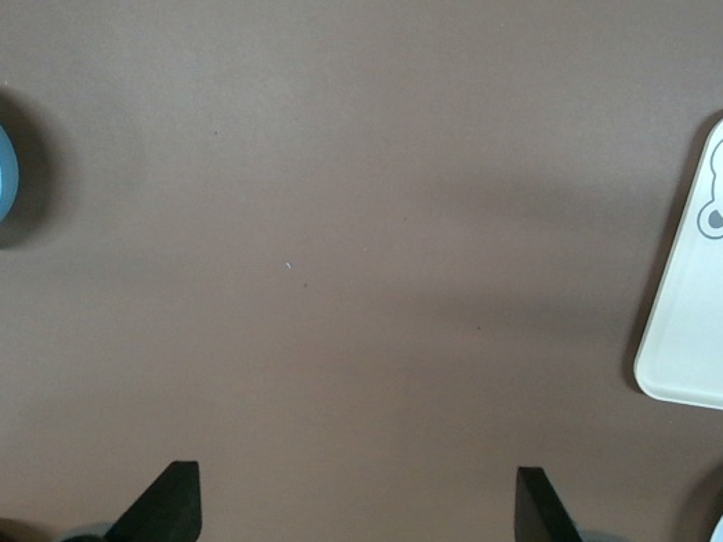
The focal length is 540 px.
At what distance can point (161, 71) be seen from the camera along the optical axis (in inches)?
17.51

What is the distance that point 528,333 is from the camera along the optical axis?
483 mm

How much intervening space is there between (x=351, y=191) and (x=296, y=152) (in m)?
0.056

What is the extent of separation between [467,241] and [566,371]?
0.517 ft

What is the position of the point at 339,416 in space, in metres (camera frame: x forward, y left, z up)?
(0.509, 0.021, -0.139)

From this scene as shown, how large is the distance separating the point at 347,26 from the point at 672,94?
272mm

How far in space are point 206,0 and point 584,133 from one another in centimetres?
32.1

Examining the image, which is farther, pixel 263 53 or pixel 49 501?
pixel 49 501

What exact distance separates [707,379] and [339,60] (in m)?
0.441

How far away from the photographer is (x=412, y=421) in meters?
0.507

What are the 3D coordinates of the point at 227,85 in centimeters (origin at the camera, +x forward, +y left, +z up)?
(44.5, 10.8, 15.0)

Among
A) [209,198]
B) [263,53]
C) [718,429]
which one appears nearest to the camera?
[263,53]

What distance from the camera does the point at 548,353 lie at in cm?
48.6

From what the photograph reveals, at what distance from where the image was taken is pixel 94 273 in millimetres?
486

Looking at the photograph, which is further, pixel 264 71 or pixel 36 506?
pixel 36 506

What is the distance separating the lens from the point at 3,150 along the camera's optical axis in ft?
1.386

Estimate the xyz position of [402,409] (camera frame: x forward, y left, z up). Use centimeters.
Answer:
(50.5, -4.0, -13.2)

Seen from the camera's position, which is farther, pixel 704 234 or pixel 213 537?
pixel 213 537

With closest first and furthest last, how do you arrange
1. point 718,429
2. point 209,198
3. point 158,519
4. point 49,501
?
point 158,519
point 209,198
point 718,429
point 49,501

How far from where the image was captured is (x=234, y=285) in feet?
1.586

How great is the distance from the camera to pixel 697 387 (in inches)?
19.12

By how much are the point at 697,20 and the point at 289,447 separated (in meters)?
0.513

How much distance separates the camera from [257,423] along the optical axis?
514mm
